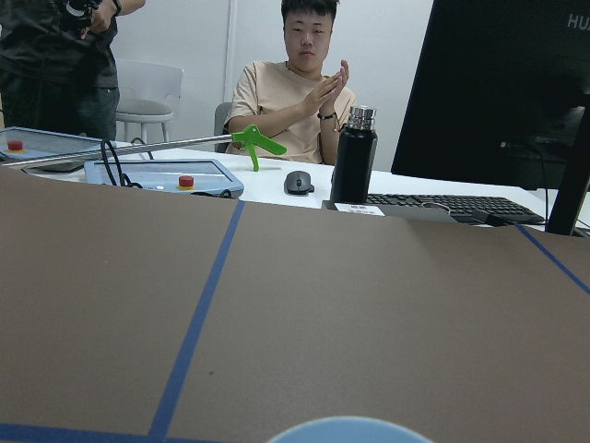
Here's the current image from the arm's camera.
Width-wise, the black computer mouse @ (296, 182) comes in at 0.061 m.
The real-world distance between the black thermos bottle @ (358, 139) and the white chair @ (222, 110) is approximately 1.028 m.
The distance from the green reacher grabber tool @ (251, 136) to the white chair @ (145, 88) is 1.357 m.
